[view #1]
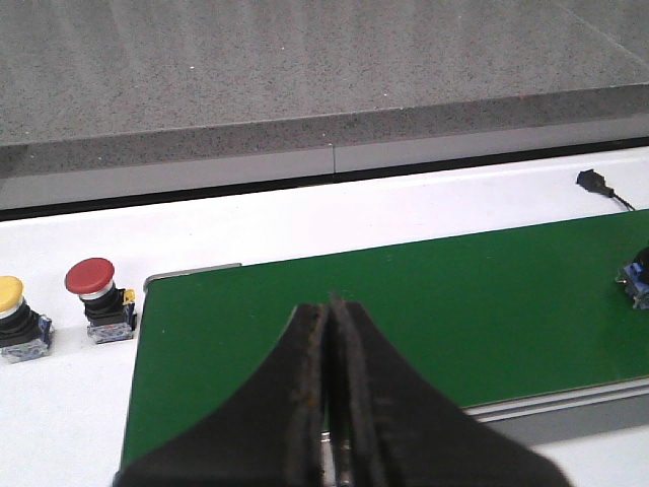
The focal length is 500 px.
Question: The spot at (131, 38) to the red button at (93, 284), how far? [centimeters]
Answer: From the spot at (131, 38) to the red button at (93, 284) it is 46.1 centimetres.

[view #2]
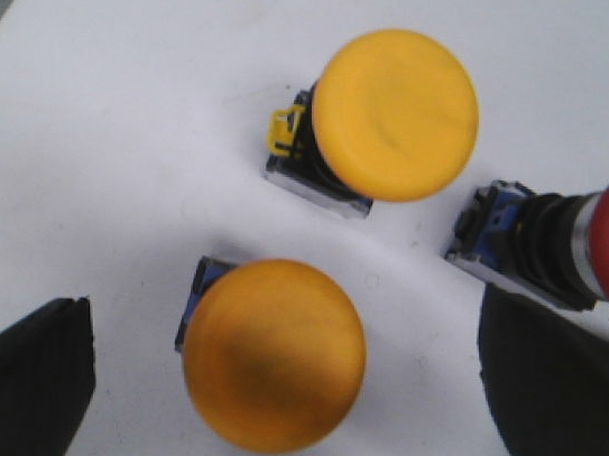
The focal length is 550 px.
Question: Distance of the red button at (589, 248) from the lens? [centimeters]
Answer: The distance from the camera to the red button at (589, 248) is 13.4 centimetres.

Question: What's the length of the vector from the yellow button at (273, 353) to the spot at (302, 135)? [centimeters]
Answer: The real-world distance between the yellow button at (273, 353) and the spot at (302, 135) is approximately 6.8 centimetres.

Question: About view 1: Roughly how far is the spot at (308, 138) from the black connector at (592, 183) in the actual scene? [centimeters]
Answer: A string stretched from the spot at (308, 138) to the black connector at (592, 183) would measure 32.3 centimetres.

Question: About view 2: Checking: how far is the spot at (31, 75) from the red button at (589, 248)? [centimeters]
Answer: The Euclidean distance from the spot at (31, 75) to the red button at (589, 248) measures 17.2 centimetres.

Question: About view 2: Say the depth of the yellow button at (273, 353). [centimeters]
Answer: In camera coordinates, the yellow button at (273, 353) has a depth of 11.4 centimetres.

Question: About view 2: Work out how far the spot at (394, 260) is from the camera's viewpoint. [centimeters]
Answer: The estimated depth of the spot at (394, 260) from the camera is 20.0 centimetres.

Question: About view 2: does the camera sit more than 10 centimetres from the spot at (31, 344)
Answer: No

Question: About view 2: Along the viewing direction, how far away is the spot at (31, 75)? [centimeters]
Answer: The spot at (31, 75) has a depth from the camera of 17.8 centimetres.

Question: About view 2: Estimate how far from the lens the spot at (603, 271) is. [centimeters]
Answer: The spot at (603, 271) has a depth from the camera of 13.3 centimetres.

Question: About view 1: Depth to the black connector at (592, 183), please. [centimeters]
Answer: Looking through the camera, the black connector at (592, 183) is about 56.3 centimetres away.

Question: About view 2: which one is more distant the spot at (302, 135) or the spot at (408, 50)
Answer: Between the spot at (302, 135) and the spot at (408, 50), the object deeper in the scene is the spot at (302, 135).

